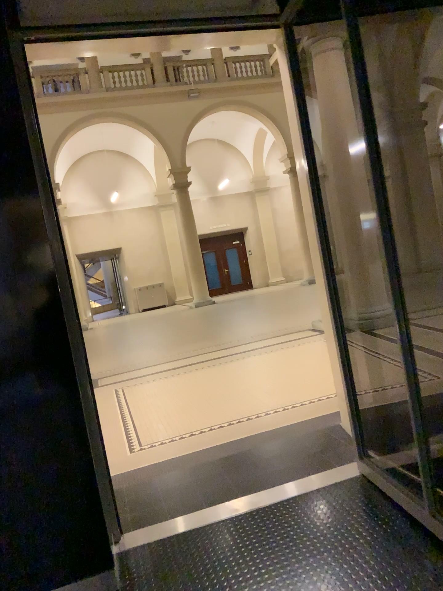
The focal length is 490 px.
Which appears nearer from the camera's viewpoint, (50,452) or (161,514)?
(50,452)

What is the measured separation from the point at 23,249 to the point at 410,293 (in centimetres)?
160

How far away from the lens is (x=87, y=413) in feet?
7.45

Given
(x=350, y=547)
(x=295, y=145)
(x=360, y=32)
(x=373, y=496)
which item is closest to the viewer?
(x=360, y=32)

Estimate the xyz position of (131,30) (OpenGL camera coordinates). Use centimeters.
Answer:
(-44, 129, -244)

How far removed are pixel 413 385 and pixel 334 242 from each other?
976mm

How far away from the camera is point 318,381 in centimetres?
459

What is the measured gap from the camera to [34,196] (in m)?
2.04

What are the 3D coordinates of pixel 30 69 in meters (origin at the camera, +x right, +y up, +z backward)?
(-1.07, 1.23, -2.75)

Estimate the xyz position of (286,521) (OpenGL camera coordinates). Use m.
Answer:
(0.32, -1.12, -2.37)

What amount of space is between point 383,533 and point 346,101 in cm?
200

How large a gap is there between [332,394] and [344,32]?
2.91 metres

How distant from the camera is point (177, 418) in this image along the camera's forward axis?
431cm

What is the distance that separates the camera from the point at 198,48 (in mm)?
2924

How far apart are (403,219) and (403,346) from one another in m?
0.53

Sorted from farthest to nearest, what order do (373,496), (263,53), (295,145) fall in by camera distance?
(263,53), (295,145), (373,496)

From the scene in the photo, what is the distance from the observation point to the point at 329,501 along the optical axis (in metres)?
2.48

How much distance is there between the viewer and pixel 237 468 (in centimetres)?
304

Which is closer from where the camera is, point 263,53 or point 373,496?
point 373,496

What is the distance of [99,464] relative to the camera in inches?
84.4

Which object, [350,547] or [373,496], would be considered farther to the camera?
[373,496]

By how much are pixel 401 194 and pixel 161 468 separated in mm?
2255

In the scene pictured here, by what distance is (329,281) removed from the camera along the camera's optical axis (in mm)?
2748
